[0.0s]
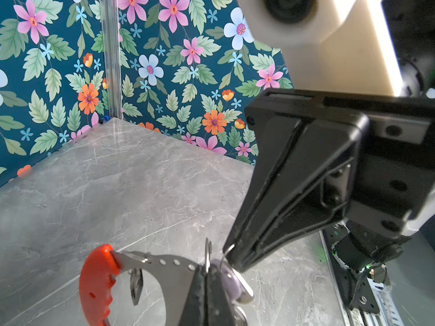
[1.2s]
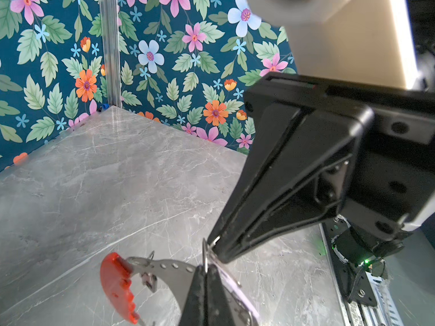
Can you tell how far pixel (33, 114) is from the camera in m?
0.419 meters
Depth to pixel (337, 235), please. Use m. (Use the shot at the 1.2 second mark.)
0.479 meters
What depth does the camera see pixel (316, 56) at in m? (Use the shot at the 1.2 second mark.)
0.098 meters
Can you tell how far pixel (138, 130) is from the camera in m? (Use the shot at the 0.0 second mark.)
0.643 meters
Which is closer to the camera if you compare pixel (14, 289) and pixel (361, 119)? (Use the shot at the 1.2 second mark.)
pixel (361, 119)
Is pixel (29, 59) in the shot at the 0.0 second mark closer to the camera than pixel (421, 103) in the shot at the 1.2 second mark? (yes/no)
no
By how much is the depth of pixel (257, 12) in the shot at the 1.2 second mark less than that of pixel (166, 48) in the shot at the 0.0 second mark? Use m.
0.506 meters
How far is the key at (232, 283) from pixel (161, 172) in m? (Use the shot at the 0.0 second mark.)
0.459 meters
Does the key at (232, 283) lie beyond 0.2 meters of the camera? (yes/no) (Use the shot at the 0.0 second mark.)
no
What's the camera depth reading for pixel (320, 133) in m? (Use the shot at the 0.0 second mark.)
0.096 meters
